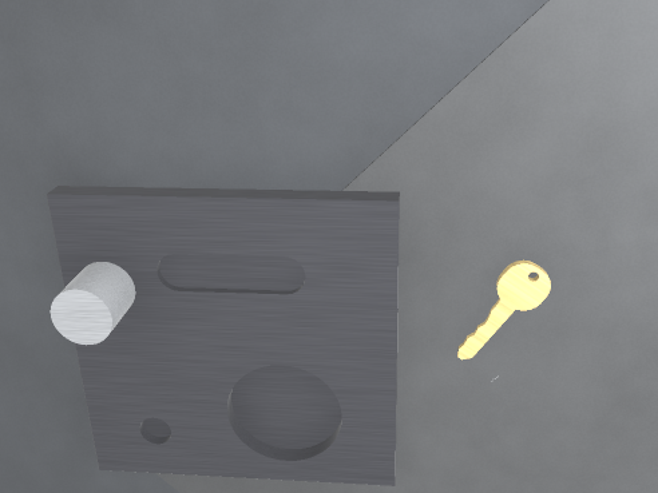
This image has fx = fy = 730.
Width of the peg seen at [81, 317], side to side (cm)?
about 2.3 cm

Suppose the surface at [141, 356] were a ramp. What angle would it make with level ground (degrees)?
about 0°

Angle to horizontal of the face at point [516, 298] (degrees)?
about 0°

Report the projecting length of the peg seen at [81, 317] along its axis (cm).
about 2.3 cm

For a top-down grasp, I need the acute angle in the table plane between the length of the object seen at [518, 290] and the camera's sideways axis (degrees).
about 57°

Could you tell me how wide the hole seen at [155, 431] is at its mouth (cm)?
about 1.4 cm

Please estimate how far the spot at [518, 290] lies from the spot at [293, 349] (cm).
about 8.9 cm

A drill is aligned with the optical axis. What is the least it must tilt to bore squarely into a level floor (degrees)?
about 25°

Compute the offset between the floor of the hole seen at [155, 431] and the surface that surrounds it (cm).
about 0.5 cm

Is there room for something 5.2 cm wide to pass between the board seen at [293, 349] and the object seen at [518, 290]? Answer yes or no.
no

